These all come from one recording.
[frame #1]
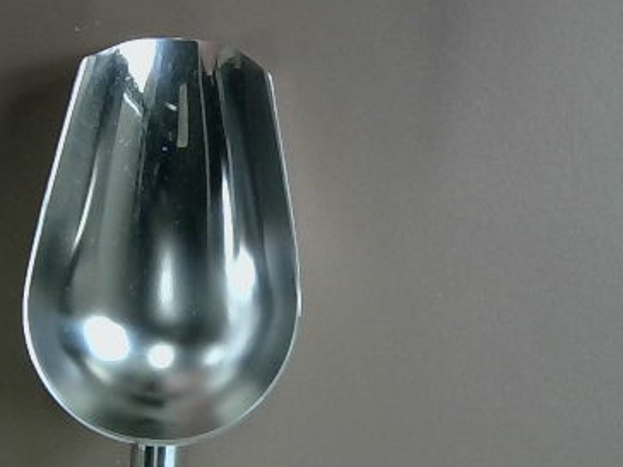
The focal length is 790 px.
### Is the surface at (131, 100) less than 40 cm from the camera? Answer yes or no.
Yes.

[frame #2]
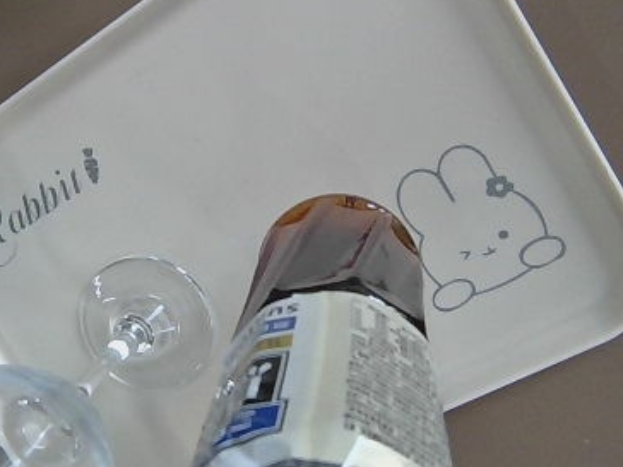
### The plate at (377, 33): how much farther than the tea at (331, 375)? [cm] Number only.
16.9

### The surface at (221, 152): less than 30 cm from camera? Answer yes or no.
No.

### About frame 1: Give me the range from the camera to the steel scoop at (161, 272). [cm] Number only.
29.4

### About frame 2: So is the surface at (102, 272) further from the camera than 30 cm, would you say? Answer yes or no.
Yes.

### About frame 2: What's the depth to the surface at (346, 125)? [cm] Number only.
34.3

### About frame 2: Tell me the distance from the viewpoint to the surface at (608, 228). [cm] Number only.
33.6

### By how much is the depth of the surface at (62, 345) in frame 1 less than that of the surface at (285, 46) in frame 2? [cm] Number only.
6.1

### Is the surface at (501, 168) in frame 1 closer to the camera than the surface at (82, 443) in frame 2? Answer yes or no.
No.

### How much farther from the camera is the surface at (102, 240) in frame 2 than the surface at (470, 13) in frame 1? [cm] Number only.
6.9

